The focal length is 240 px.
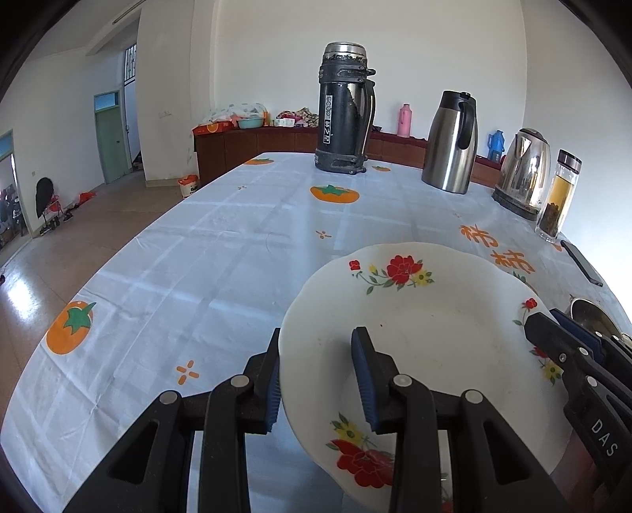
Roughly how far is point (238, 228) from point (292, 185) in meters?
0.18

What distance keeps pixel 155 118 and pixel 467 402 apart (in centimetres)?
400.2

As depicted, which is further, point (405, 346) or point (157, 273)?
point (157, 273)

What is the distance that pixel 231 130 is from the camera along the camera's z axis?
6.733 ft

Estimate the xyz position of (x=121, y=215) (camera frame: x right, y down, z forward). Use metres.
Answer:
(-2.488, -0.713, 2.248)

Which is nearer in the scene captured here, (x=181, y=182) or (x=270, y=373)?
(x=270, y=373)

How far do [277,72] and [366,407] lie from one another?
2.93m

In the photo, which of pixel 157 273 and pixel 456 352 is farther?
pixel 157 273

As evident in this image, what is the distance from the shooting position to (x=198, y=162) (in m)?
2.28

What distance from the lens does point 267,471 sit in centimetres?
9.9

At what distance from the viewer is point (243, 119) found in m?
2.08

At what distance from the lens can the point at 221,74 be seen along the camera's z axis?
1.99 metres

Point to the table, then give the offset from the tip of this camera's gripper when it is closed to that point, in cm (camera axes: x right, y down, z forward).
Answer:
[237, 245], offset (-9.6, -6.6, 14.4)

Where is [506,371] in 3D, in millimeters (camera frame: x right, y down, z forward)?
(121, 64, 112)

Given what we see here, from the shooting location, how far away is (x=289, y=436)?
11.8cm

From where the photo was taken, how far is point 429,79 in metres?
1.66

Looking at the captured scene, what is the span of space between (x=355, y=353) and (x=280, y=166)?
566mm

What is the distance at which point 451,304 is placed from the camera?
15.1 cm
